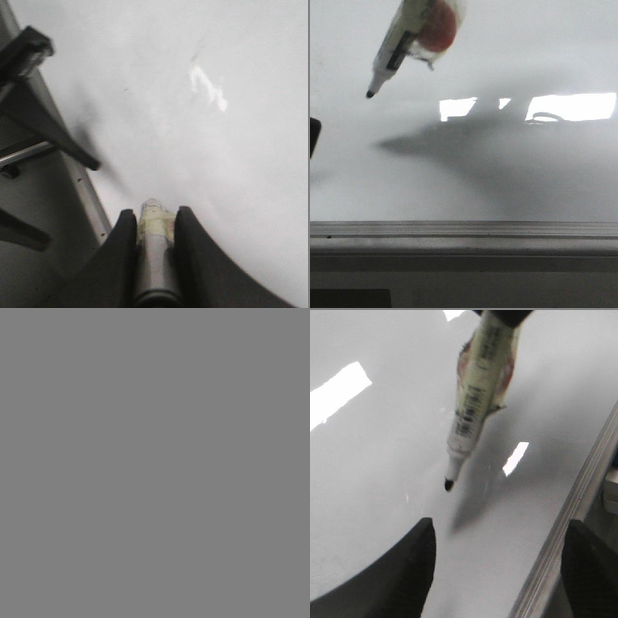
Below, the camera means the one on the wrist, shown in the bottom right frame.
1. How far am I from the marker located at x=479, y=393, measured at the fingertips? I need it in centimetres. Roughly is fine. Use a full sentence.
From the end effector fingertips to the marker located at x=479, y=393 it is 8 cm.
